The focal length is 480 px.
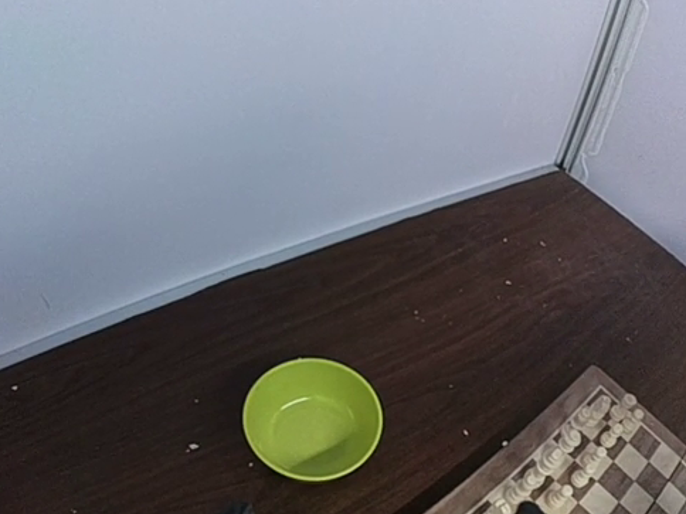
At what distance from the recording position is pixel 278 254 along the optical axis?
1.927 ft

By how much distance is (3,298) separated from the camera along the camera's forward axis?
1.378ft

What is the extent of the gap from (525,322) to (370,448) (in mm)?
271

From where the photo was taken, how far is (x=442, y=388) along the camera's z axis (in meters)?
0.46

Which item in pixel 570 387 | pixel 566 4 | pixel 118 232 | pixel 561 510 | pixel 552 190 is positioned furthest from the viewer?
pixel 552 190

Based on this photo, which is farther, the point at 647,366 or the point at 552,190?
the point at 552,190

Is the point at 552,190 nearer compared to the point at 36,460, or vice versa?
the point at 36,460

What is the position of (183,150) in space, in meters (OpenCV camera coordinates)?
(-0.159, -0.106, 0.453)

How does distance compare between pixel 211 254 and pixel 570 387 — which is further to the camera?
pixel 211 254

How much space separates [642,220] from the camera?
0.75 metres

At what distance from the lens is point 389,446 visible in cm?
40.7

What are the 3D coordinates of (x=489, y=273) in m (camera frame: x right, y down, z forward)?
(0.185, 0.021, 0.585)

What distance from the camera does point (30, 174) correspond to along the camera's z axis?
1.222 feet

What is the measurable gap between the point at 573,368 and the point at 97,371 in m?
0.51

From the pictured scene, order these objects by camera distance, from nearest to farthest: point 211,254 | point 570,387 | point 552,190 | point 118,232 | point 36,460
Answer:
point 36,460
point 570,387
point 118,232
point 211,254
point 552,190

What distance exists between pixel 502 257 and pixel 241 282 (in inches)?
13.31

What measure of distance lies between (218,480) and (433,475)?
18.7 centimetres

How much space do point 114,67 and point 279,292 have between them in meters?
0.30

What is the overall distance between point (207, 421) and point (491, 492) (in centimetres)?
26.0

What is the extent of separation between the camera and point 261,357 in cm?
47.1

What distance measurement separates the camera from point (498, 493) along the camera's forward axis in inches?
13.79

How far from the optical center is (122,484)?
1.167 ft

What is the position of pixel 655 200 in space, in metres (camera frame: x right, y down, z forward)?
(0.552, -0.107, 0.720)
